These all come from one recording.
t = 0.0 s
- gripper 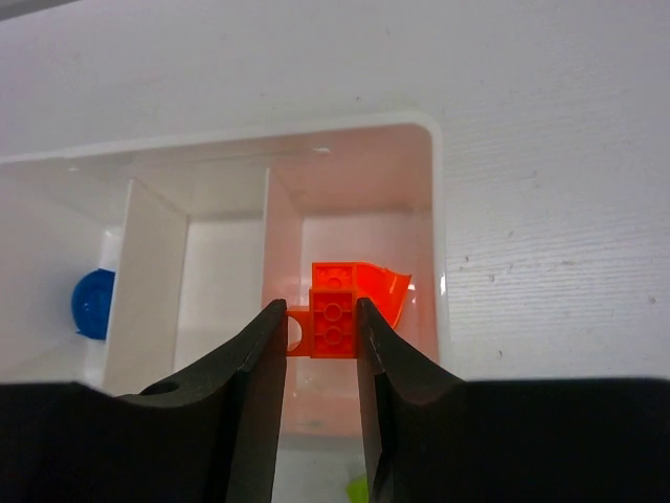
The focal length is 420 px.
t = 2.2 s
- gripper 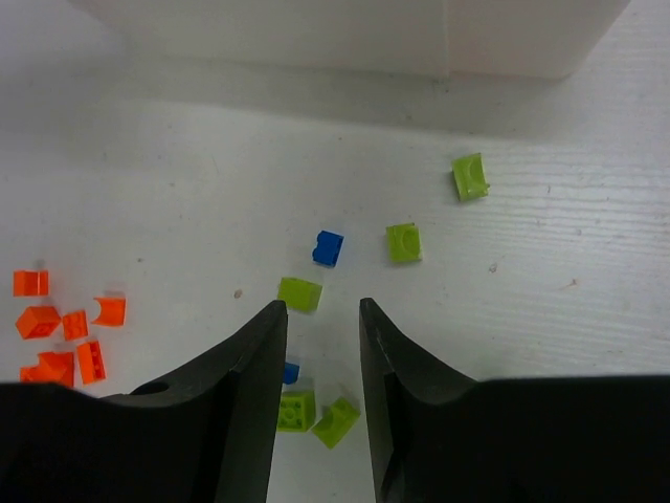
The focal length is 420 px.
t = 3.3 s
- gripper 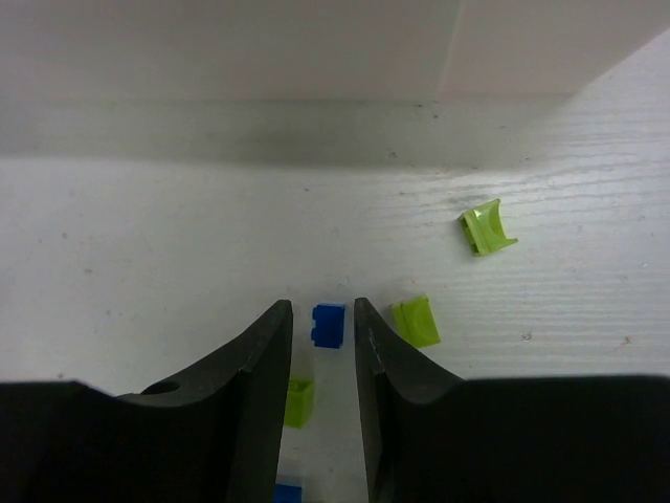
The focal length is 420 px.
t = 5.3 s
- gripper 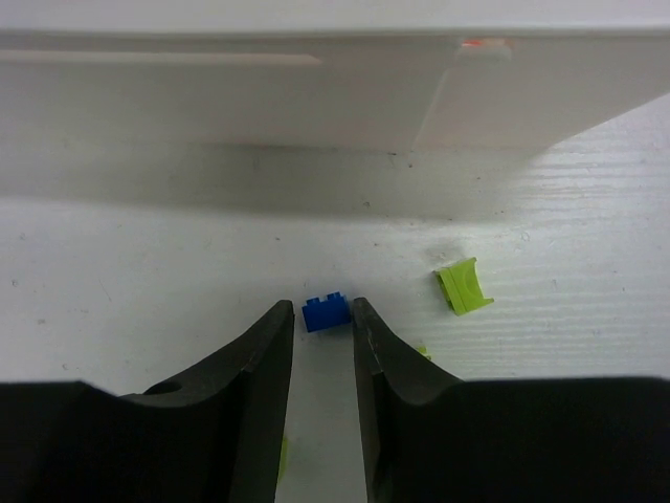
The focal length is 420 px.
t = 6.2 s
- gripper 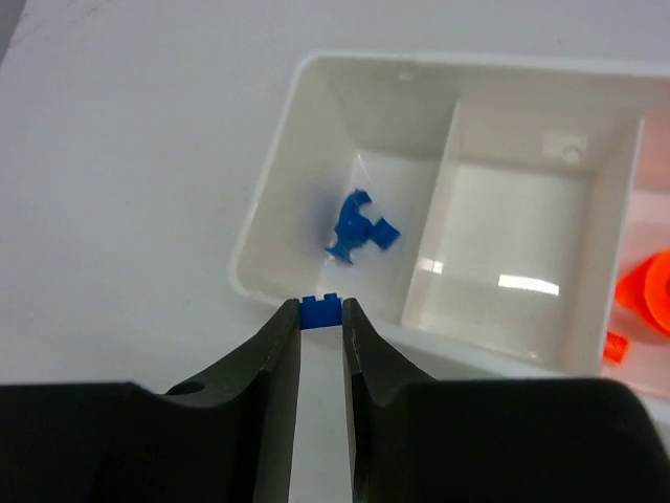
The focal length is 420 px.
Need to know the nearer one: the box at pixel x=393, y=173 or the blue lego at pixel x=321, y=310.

the blue lego

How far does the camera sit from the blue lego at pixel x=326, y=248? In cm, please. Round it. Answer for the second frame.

approximately 20 centimetres

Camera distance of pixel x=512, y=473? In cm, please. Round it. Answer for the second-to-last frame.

approximately 3 centimetres

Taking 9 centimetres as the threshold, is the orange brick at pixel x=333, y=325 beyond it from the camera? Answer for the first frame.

yes

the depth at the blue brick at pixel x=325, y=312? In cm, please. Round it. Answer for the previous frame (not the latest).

approximately 15 centimetres

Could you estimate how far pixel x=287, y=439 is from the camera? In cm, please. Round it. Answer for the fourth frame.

approximately 16 centimetres

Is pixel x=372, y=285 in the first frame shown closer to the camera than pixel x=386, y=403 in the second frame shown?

no

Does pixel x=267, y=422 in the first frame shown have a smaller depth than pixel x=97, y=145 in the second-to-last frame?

yes

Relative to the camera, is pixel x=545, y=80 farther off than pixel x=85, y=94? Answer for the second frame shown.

no

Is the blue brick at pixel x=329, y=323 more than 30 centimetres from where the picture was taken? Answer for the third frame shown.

no

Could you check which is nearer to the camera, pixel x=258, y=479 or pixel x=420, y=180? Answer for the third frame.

pixel x=258, y=479

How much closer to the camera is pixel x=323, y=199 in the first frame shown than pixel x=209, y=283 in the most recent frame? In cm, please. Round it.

6 centimetres

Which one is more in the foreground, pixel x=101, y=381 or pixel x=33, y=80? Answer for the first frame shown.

pixel x=101, y=381

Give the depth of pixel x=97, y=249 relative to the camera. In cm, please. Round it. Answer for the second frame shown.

approximately 26 centimetres

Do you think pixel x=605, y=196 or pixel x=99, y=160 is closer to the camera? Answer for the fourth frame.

pixel x=605, y=196

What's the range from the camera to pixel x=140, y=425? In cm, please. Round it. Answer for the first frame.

approximately 4 centimetres

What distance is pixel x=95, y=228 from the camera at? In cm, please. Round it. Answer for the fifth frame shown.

approximately 37 centimetres

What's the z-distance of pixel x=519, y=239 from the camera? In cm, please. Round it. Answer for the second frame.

approximately 18 centimetres

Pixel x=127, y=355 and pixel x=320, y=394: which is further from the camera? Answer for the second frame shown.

pixel x=127, y=355

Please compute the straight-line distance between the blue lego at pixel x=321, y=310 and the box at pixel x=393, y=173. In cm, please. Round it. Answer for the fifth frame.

approximately 18 centimetres

